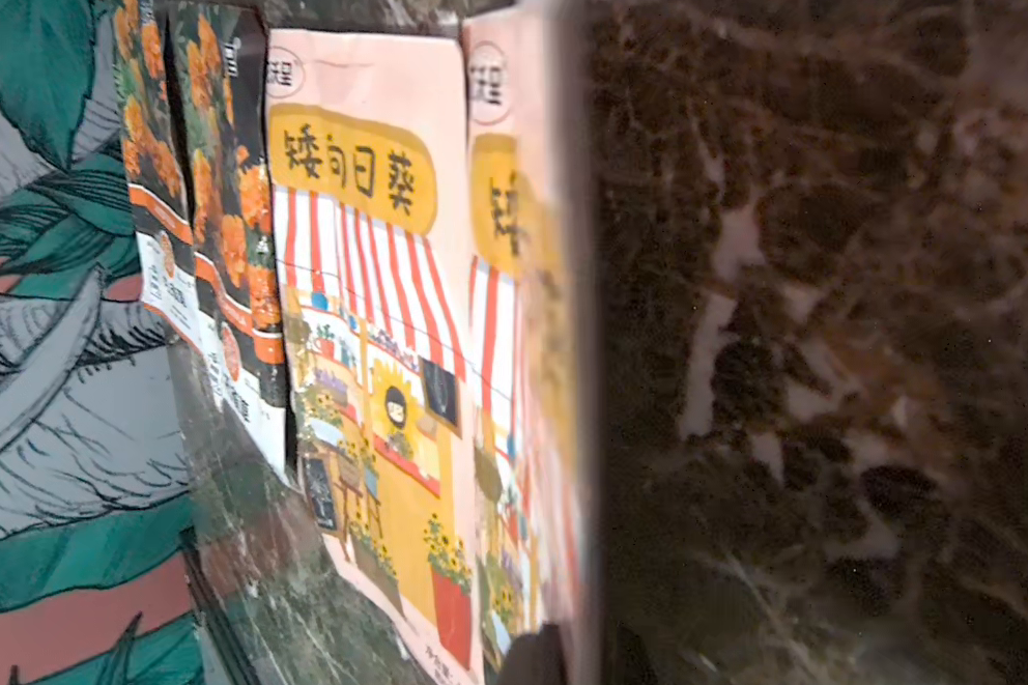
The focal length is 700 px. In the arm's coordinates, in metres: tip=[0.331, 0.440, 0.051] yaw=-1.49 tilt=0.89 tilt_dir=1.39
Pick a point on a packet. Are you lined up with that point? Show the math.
Packet: at (364, 98)
Going straight down, the gripper lands at: (713, 560)
Gap right in the picture: about -0.107 m
Gap up in the picture: about 0.065 m
Picture right, in the arm's axes = (cos(yaw), sin(yaw)) = (cos(-1.49), sin(-1.49)) = (0.081, -0.997)
Picture up, in the arm's axes = (-sin(yaw), cos(yaw)) = (0.997, 0.081)
Move = gap right * picture right + gap up * picture up = -0.107 * (0.081, -0.997) + 0.065 * (0.997, 0.081) = (0.056, 0.112) m
Goal = tip + move = (0.331, 0.440) + (0.056, 0.112) = (0.387, 0.552) m
Distance to move = sqrt(0.056^2 + 0.112^2) = 0.125 m
Lined up (within 0.02 m)? 0.125 >= 0.02, so no
